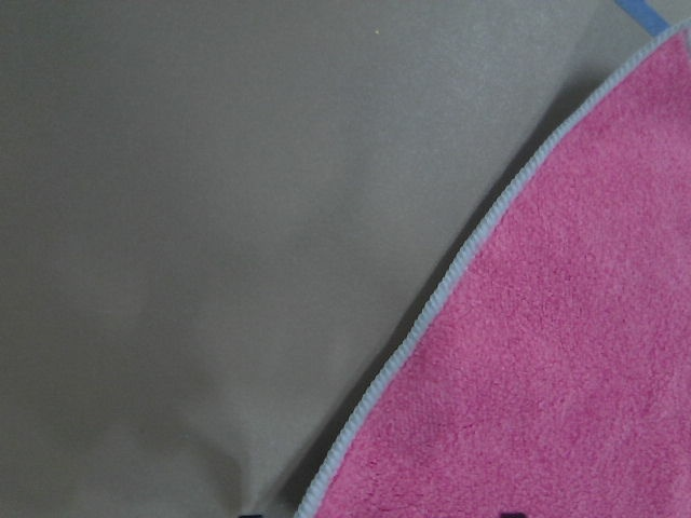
Prompt: So how far is the spot at pixel (588, 235) from the spot at pixel (434, 453)?
1: 106 mm
2: 220 mm
Response: 1: 106 mm

Prompt: Need depth of the spot at pixel (532, 81) from the camera.
1: 91 mm
2: 42 mm
3: 195 mm
Response: 3: 195 mm

Prompt: Which one is farther, camera-wise: the spot at pixel (79, 406) or the spot at pixel (588, 235)?
1: the spot at pixel (588, 235)
2: the spot at pixel (79, 406)
Response: 1: the spot at pixel (588, 235)

Prompt: If I'm looking through this camera, how far away is the spot at pixel (154, 267)?
1: 154 mm
2: 1322 mm
3: 316 mm
4: 646 mm
Response: 1: 154 mm

Prompt: Of the spot at pixel (94, 348) and the spot at pixel (434, 453), which one is farther from the camera?
1: the spot at pixel (94, 348)
2: the spot at pixel (434, 453)
Response: 2: the spot at pixel (434, 453)

